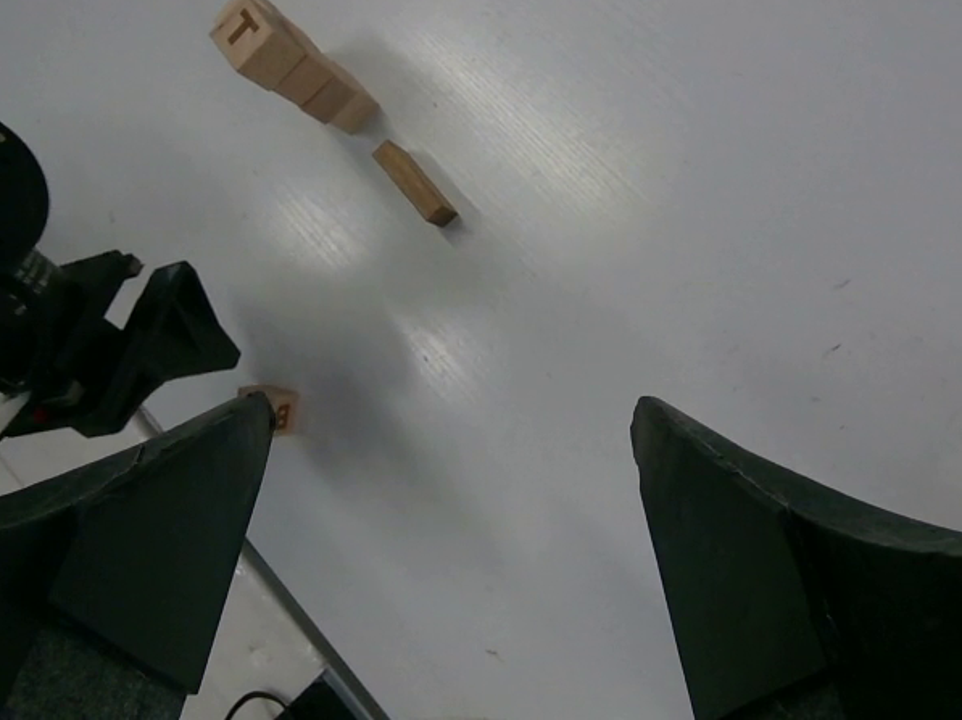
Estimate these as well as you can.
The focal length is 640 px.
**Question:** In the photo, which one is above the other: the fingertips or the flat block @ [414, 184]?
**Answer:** the flat block @ [414, 184]

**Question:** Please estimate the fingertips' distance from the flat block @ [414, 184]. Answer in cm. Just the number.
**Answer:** 27

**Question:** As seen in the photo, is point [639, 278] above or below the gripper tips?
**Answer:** above

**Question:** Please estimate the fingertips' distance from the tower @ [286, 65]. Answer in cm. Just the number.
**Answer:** 27

